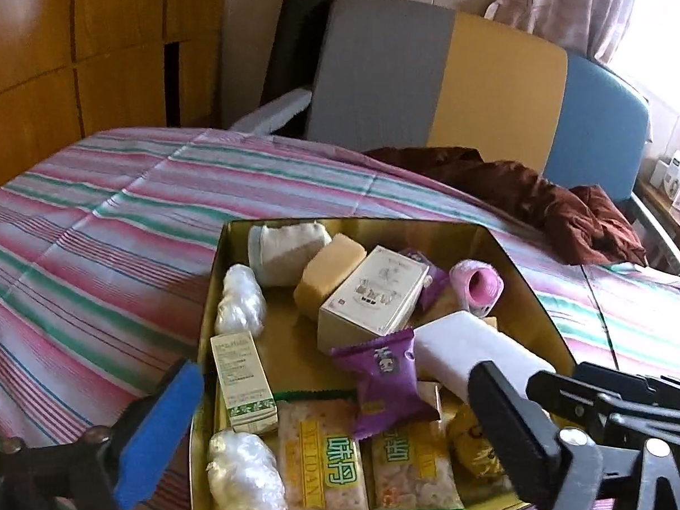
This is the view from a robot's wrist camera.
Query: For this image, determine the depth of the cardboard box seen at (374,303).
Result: 25.2 centimeters.
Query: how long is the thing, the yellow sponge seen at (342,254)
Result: 7.5 centimeters.
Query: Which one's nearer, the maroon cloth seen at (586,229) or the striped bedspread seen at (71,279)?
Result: The striped bedspread.
